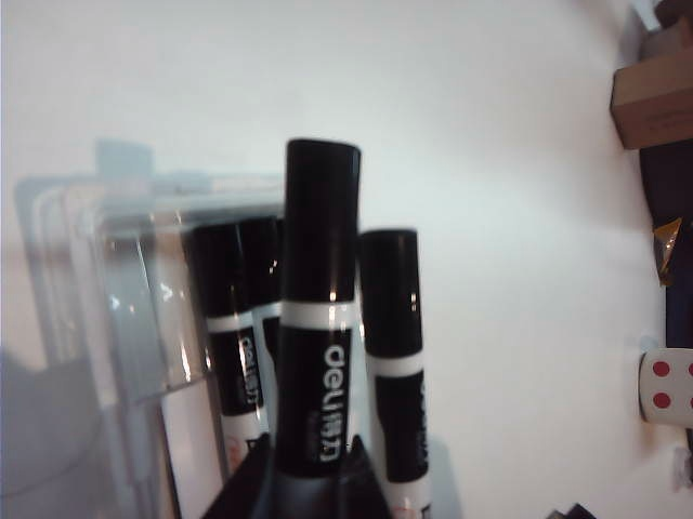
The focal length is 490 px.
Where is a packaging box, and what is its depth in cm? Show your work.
Position in the image: (653, 91)
Opposite edges: (651, 58), (651, 145)
Apparent size = 145 - 58 = 87 px
Real size ≈ 9.3 cm
Depth = focal length · real size / apparent size = 490 · 9.3 / 87 = 52.4 cm
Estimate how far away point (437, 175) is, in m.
0.284
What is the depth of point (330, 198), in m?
0.086
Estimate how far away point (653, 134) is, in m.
0.553
